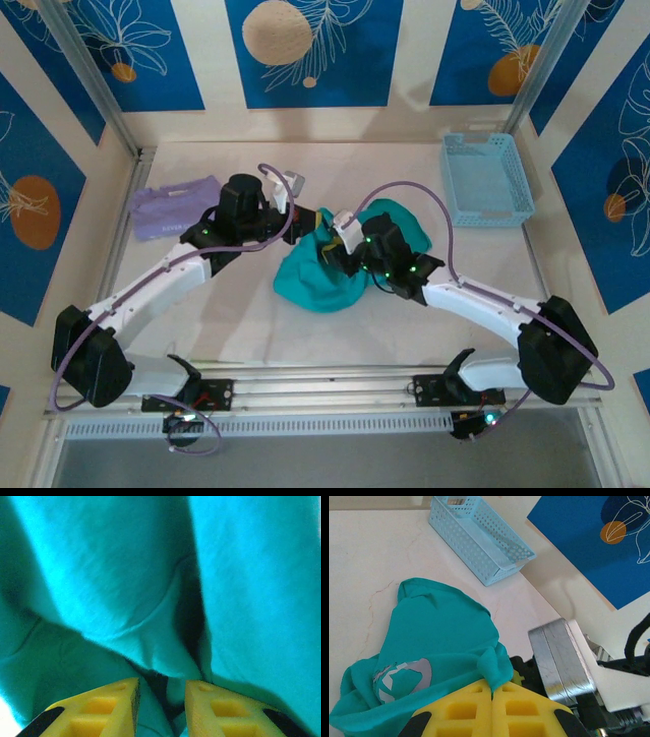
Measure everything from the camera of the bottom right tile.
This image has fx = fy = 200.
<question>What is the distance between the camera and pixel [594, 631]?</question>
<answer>676 millimeters</answer>
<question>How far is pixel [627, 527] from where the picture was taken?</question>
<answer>513 millimeters</answer>
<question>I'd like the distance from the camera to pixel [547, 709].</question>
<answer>65 millimeters</answer>
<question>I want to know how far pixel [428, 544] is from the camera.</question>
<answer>524 millimeters</answer>
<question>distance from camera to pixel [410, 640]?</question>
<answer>340 millimeters</answer>
